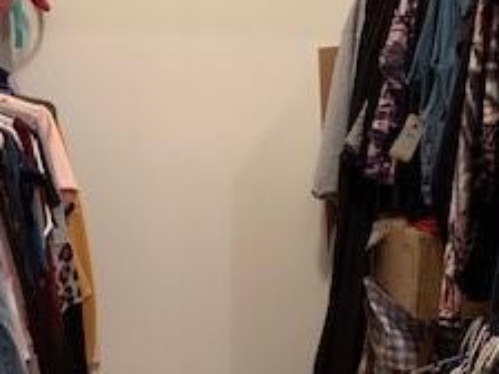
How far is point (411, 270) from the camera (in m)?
2.42
